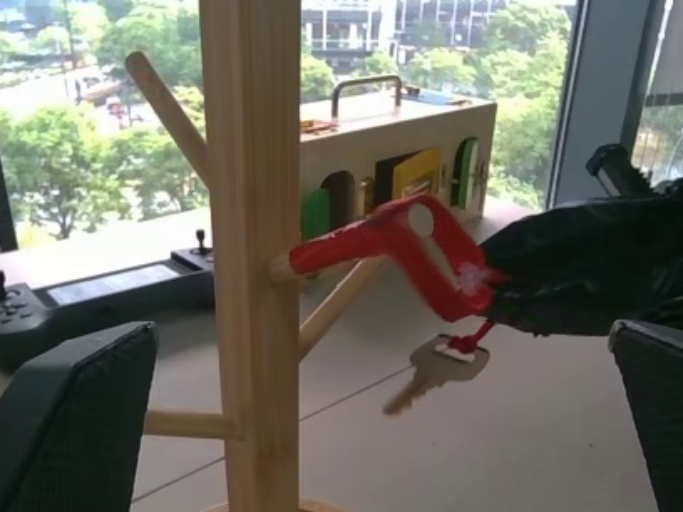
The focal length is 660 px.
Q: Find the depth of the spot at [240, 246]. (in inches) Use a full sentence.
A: Looking through the camera, the spot at [240, 246] is about 8.1 inches away.
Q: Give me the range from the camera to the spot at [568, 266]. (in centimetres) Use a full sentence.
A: Relative to the camera, the spot at [568, 266] sits at a depth of 20.0 centimetres.
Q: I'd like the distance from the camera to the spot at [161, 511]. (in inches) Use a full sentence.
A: Looking through the camera, the spot at [161, 511] is about 12.5 inches away.
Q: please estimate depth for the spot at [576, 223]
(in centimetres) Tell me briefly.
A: The spot at [576, 223] is at a depth of 20.1 centimetres.
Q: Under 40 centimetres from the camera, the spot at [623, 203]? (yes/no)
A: yes
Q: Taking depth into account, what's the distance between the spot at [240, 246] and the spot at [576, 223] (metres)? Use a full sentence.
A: In the real scene, the spot at [240, 246] and the spot at [576, 223] are separated by 0.102 metres, point to point.
